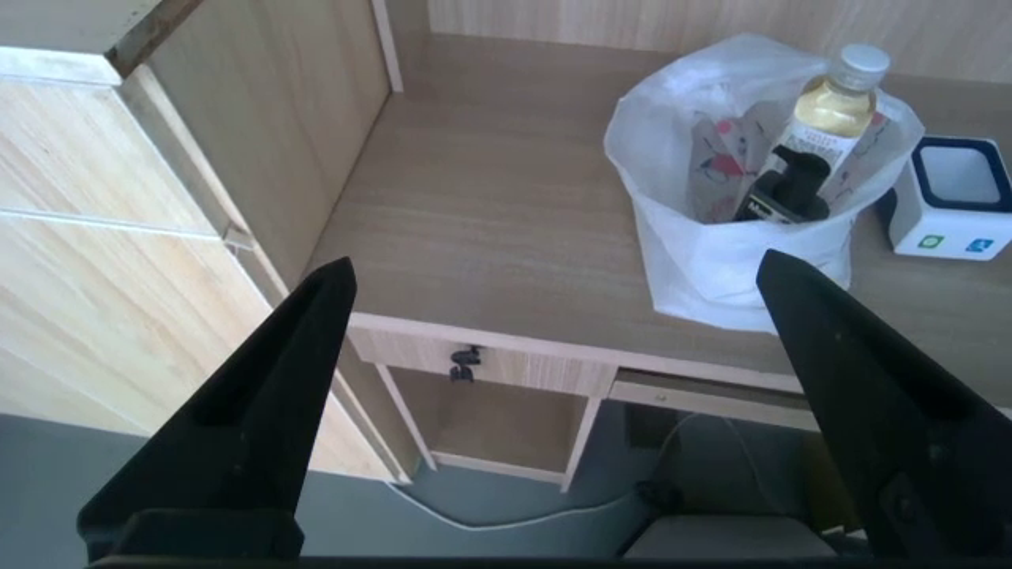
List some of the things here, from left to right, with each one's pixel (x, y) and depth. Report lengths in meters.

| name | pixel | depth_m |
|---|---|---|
| wooden cabinet | [171, 169] | 0.341 |
| wooden cabinet | [509, 430] | 1.023 |
| white plastic bag | [688, 141] | 0.592 |
| clear plastic bottle | [834, 111] | 0.437 |
| white square box | [952, 199] | 0.491 |

